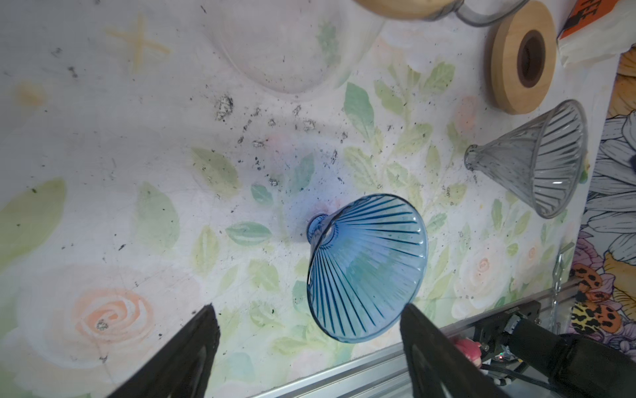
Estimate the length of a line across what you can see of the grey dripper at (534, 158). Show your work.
True span: about 10.1 cm
Edge pixels: (519, 126), (560, 212)
Span in the image = sqrt((560 - 519)^2 + (212 - 126)^2) = 95 px
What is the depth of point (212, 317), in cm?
8.8
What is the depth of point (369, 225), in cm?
18.2
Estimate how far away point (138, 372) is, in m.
0.062
